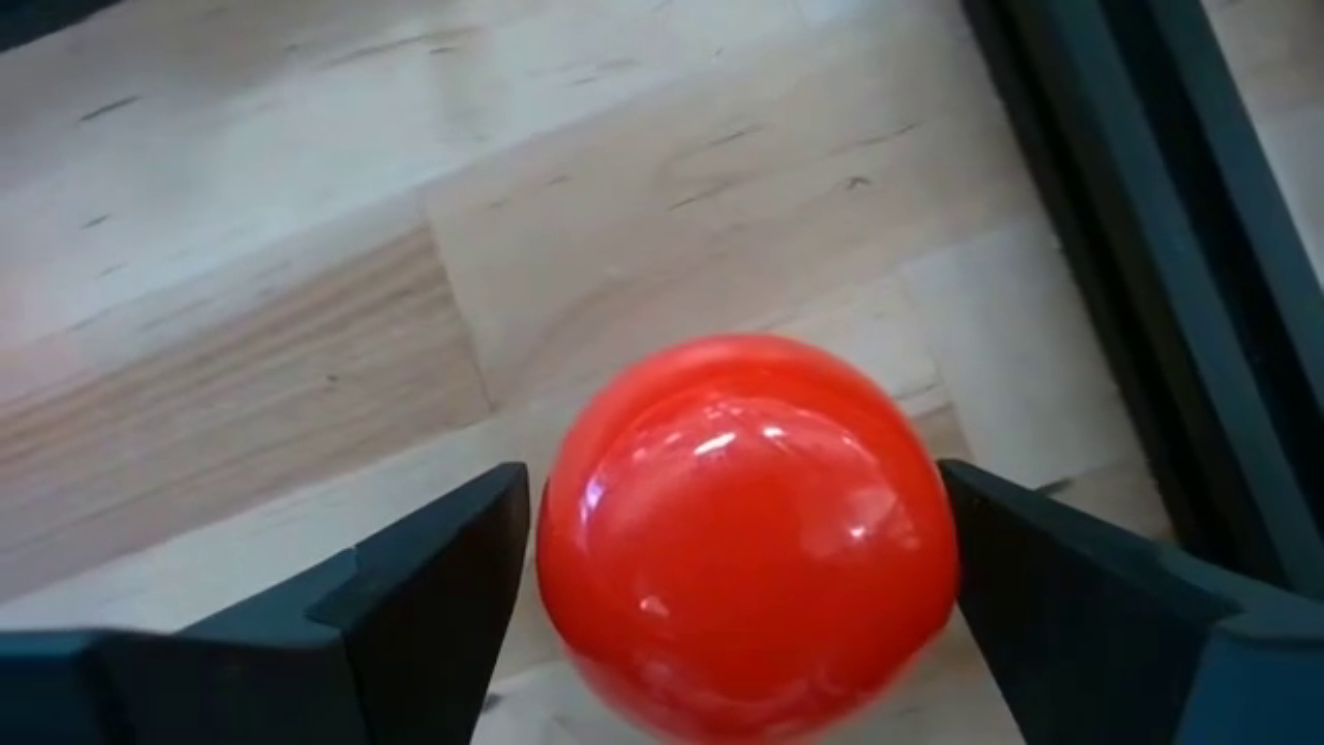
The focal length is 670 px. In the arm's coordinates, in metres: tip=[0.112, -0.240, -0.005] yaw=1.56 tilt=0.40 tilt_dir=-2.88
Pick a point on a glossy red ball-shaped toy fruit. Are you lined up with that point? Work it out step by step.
Glossy red ball-shaped toy fruit: pixel (745, 532)
Where the gripper would land: (736, 492)
Offset right in the image ≈ 0.002 m
Offset up in the image ≈ -0.001 m
Image right, in the arm's axes = (cos(yaw), sin(yaw)) = (cos(1.56), sin(1.56)) = (0.011, 1.000)
Image up, in the arm's axes = (-sin(yaw), cos(yaw)) = (-1.000, 0.011)
Move = offset right · image right + offset up · image up = 0.002 · (0.011, 1.000) + (-0.001) · (-1.000, 0.011) = (0.001, 0.002) m
Target = tip + move = (0.112, -0.240) + (0.001, 0.002) = (0.113, -0.238) m
Length of the move = √(0.001² + 0.002²) = 0.002 m
Lined up (within 0.02 m)? 0.002 < 0.02, so yes
